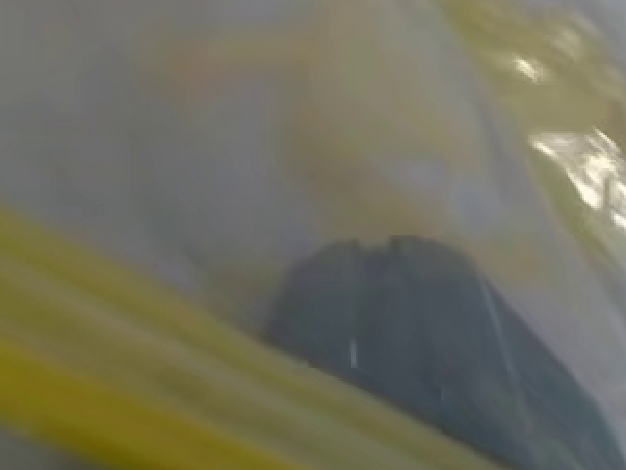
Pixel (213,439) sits 7.6 cm from the camera.
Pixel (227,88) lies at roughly 13.6 cm from the camera.
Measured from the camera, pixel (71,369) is 7.7 cm away.
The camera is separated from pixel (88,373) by 7.7 cm.
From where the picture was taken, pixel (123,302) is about 9.2 cm away.
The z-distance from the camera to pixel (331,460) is 7.7 cm.
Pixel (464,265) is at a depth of 9.6 cm.
